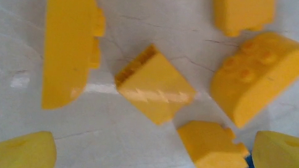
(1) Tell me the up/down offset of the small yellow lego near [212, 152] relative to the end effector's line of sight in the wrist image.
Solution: 0.046 metres down
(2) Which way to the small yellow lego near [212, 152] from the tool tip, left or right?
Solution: right
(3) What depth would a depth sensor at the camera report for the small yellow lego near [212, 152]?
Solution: 0.145 metres
